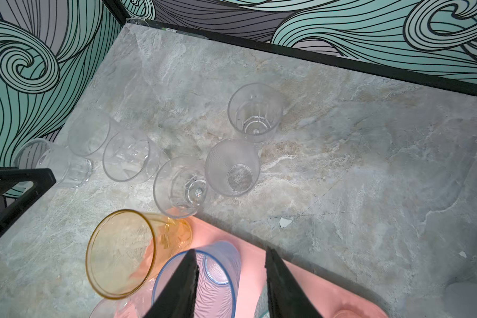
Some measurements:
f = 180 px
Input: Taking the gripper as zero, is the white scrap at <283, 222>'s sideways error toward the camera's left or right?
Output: right
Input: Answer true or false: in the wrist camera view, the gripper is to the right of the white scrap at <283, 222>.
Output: false
